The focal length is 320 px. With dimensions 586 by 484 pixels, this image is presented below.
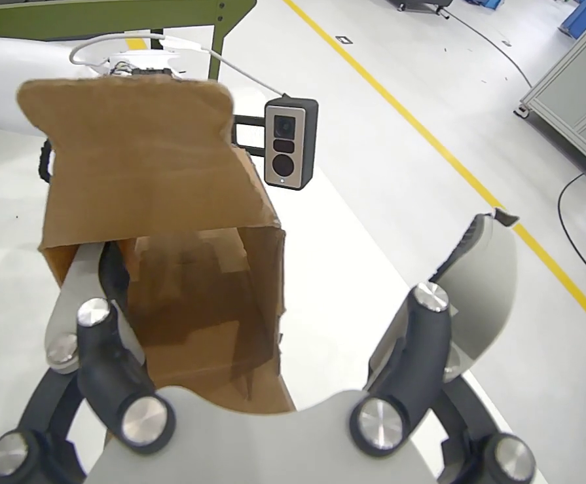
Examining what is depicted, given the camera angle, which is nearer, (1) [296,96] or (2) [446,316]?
(2) [446,316]

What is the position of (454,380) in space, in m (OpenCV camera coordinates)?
(0.043, 0.037, 0.088)

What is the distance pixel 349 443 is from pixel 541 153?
2.832m

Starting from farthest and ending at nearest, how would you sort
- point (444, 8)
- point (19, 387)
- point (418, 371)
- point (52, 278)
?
1. point (444, 8)
2. point (52, 278)
3. point (19, 387)
4. point (418, 371)

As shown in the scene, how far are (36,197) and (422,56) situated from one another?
2.843 meters

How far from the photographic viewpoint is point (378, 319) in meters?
0.527

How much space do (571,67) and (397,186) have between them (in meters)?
1.586

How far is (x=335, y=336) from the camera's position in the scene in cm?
49.7

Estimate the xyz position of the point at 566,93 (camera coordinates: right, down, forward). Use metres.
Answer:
(1.856, -0.990, 1.988)

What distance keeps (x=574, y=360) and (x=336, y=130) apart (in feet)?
4.981

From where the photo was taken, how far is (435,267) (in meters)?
1.412

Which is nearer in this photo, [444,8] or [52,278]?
[52,278]

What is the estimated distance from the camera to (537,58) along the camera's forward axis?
3.200 meters

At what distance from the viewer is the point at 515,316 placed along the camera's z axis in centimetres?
141.5

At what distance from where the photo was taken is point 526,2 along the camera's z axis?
4476 mm

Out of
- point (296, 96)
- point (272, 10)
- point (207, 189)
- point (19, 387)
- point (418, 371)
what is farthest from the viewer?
point (272, 10)

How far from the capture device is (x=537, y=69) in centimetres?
302.1

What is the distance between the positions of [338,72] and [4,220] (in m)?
1.973

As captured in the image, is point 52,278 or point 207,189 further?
point 52,278

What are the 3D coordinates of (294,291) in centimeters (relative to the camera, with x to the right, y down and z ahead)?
(0.0, 7.6, 51.0)

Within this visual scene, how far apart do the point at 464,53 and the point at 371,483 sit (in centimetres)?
356.4

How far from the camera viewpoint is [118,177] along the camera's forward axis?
0.297 ft

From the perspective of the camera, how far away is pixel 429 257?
142.5cm
